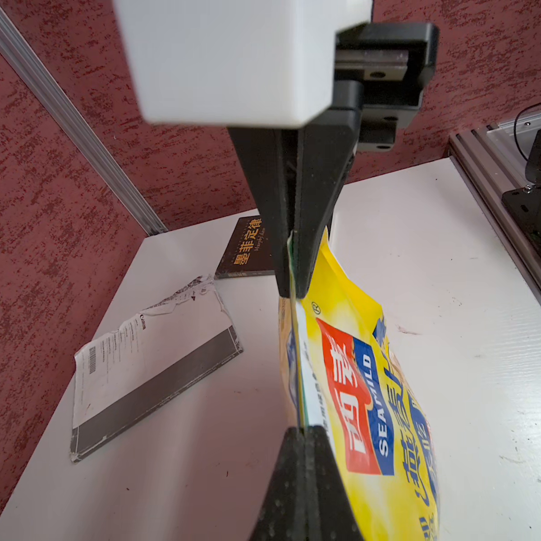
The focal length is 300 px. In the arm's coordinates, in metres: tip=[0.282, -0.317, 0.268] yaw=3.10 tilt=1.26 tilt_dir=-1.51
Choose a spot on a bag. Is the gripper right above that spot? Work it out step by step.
Bag: pixel (363, 398)
Going straight down, the gripper lands at: (392, 536)
Gap right in the image ~ 0.012 m, after correcting for the viewing angle (in raw pixels, the point is left of the landing spot)
Gap up in the image ~ 0.037 m
Image right, in the arm's axes = (cos(yaw), sin(yaw)) = (cos(3.10), sin(3.10)) = (-0.999, 0.042)
Image up, in the arm's axes = (-sin(yaw), cos(yaw)) = (-0.042, -0.999)
Move = gap right * image right + gap up * image up = 0.012 * (-0.999, 0.042) + 0.037 * (-0.042, -0.999) = (-0.014, -0.036) m
New position = tip + move = (0.282, -0.317) + (-0.014, -0.036) = (0.268, -0.353) m
Distance to move = sqrt((-0.014)**2 + (-0.036)**2) = 0.039 m
Lined up (within 0.02 m)? 0.039 >= 0.02, so no
